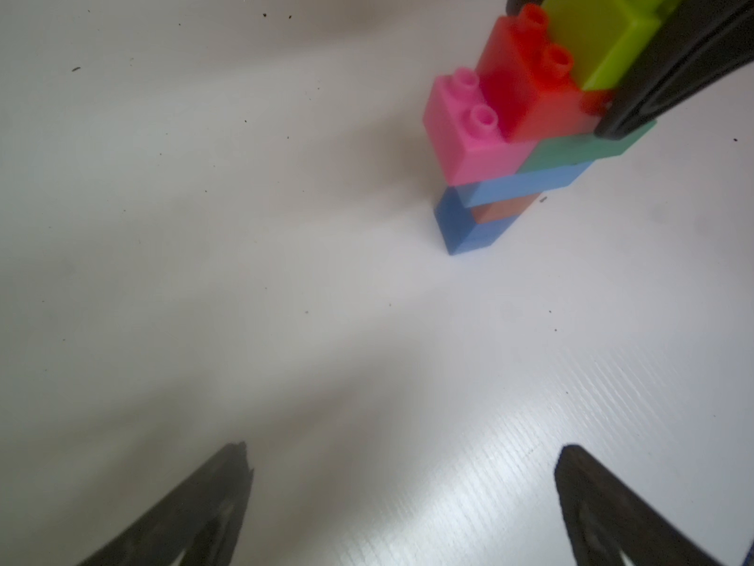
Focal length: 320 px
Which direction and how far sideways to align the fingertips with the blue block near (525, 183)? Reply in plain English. For the fingers to line up with the blue block near (525, 183), the hand should shift 5.3 centimetres right.
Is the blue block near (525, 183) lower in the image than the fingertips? No.
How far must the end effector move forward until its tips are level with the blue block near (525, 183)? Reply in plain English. The gripper's remaining advance to be level with the blue block near (525, 183) is 7.8 centimetres.
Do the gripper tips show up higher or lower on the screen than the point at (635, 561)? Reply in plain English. In the photo, the gripper tips appear higher than the point at (635, 561).
